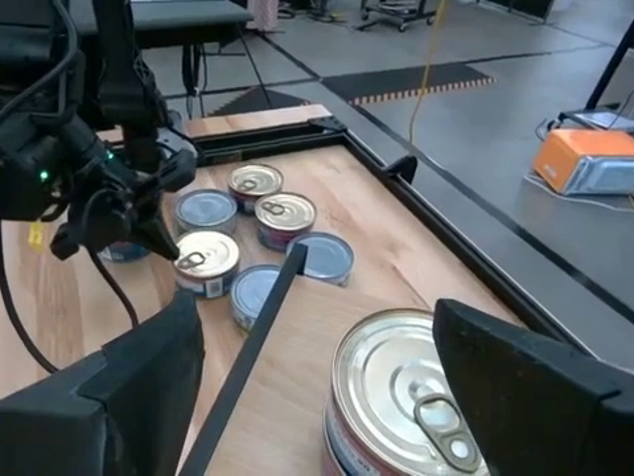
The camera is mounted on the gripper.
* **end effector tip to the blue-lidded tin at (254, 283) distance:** 39.1 centimeters.
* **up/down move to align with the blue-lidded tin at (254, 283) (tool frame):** Down 16.7 centimeters.
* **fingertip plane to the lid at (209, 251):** 38.5 centimeters.
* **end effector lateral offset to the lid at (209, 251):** Left 10.4 centimeters.
